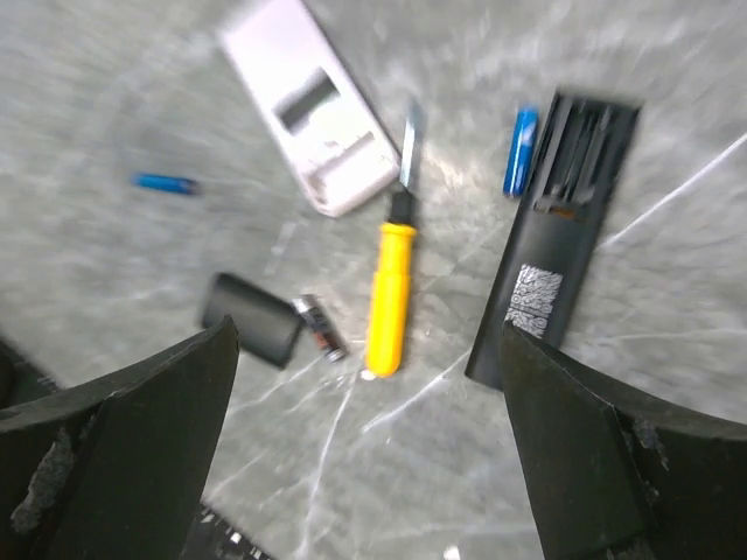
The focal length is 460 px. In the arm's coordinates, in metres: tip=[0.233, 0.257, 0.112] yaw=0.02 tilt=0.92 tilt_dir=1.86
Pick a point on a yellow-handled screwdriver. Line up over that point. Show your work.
Yellow-handled screwdriver: at (390, 294)
Spot straight below the gripper: (438, 311)
Offset right in the image ≈ -0.022 m
Offset up in the image ≈ 0.009 m
Image right, in the arm's axes = (cos(yaw), sin(yaw)) = (cos(0.02), sin(0.02)) = (1.000, 0.020)
Image up, in the arm's axes = (-sin(yaw), cos(yaw)) = (-0.020, 1.000)
Move = offset right · image right + offset up · image up = -0.022 · (1.000, 0.020) + 0.009 · (-0.020, 1.000) = (-0.022, 0.009) m
Target = tip + move = (0.233, 0.257) + (-0.022, 0.009) = (0.211, 0.266) m
Distance to move = √((-0.022)² + 0.009²) = 0.024 m
Already lined up (within 0.02 m)? 0.024 ≥ 0.02, so no
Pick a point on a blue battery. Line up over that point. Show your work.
Blue battery: at (525, 131)
Spot straight below the gripper: (438, 311)
Offset right in the image ≈ 0.046 m
Offset up in the image ≈ 0.091 m
Image right, in the arm's axes = (cos(yaw), sin(yaw)) = (cos(0.02), sin(0.02)) = (1.000, 0.020)
Image up, in the arm's axes = (-sin(yaw), cos(yaw)) = (-0.020, 1.000)
Move = offset right · image right + offset up · image up = 0.046 · (1.000, 0.020) + 0.091 · (-0.020, 1.000) = (0.044, 0.092) m
Target = tip + move = (0.233, 0.257) + (0.044, 0.092) = (0.277, 0.349) m
Distance to move = √(0.044² + 0.092²) = 0.102 m
Already lined up (within 0.02 m)? 0.102 ≥ 0.02, so no
